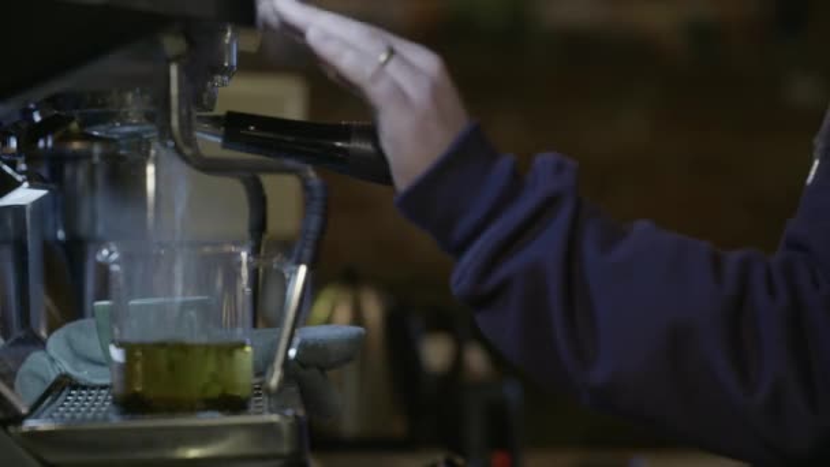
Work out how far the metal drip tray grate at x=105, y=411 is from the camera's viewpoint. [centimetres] 117.2 centimetres
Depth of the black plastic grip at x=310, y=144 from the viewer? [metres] 1.199 metres
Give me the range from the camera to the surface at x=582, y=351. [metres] 1.118 metres
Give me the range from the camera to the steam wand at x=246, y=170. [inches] 46.6 inches
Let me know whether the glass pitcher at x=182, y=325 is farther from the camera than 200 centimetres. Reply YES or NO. NO
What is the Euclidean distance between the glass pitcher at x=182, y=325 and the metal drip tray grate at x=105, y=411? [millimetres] 78 millimetres
